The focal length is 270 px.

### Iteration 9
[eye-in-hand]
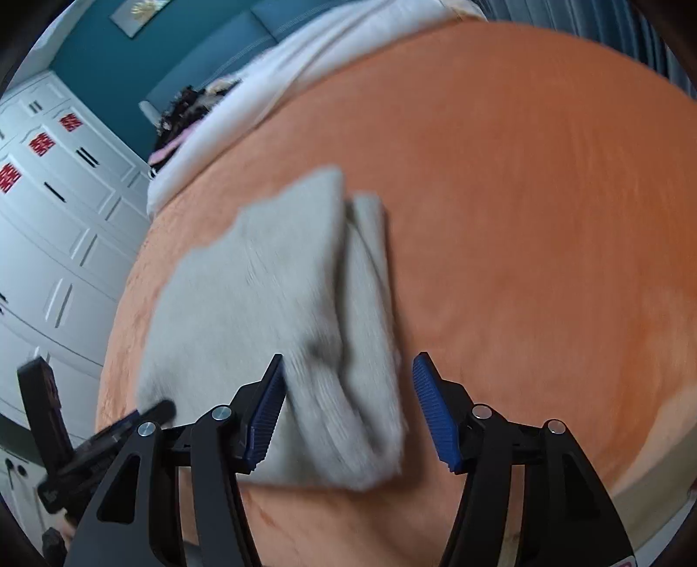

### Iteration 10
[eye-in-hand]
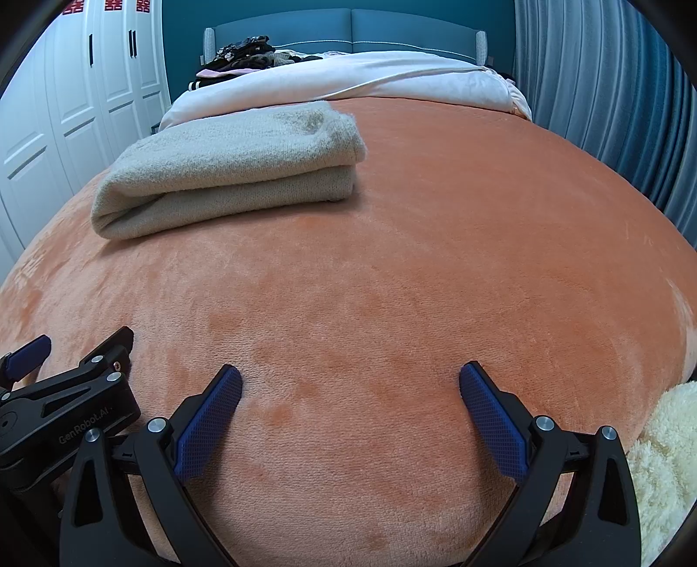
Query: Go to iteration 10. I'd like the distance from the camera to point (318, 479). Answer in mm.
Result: 81 millimetres.
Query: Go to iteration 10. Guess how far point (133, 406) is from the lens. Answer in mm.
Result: 82 millimetres.
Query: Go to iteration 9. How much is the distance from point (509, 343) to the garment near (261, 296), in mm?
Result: 167 millimetres.
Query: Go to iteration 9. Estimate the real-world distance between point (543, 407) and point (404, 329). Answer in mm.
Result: 107 millimetres.
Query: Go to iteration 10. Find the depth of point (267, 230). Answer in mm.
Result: 182 millimetres.
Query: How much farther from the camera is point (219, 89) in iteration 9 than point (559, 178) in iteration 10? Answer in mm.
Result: 624 millimetres.
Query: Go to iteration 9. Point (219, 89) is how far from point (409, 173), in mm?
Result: 1330 millimetres.
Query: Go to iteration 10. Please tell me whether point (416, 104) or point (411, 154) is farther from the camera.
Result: Point (416, 104).
